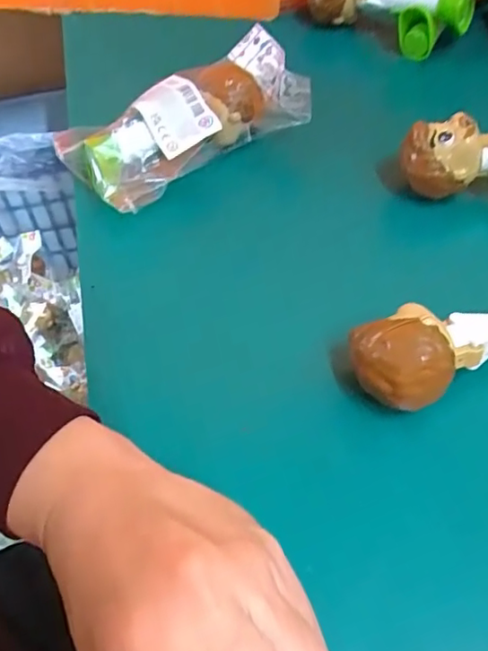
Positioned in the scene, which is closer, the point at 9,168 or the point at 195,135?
the point at 195,135

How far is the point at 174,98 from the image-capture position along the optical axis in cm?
35.8

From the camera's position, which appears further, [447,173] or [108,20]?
[108,20]

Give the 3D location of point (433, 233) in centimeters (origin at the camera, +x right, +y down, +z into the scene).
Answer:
(12.5, -6.1, 38.8)

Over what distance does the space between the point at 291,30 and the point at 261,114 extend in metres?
0.152

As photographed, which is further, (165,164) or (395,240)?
(395,240)

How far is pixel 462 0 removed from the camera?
418 millimetres

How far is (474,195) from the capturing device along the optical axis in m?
0.367

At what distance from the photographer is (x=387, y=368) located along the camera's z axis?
0.840ft

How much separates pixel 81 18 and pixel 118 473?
43.0 centimetres

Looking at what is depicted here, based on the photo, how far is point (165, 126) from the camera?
35.2 centimetres

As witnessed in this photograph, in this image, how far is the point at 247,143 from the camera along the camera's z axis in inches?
15.06

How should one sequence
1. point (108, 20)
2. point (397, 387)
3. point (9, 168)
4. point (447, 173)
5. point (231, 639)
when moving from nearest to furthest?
point (231, 639)
point (397, 387)
point (447, 173)
point (108, 20)
point (9, 168)

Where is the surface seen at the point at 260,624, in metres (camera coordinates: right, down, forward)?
(0.005, 0.088, 0.170)

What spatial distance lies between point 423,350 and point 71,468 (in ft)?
0.505

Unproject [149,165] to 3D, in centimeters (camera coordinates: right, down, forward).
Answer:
(-5.7, -9.6, 35.0)

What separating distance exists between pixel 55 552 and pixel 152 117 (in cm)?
25.1

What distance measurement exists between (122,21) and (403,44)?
0.748ft

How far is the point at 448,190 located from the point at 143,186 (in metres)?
0.176

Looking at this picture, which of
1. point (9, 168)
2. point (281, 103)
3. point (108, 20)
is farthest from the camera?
point (9, 168)

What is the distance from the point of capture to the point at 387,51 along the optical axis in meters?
0.452

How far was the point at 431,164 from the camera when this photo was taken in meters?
0.334

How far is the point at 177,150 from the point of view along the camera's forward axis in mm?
355
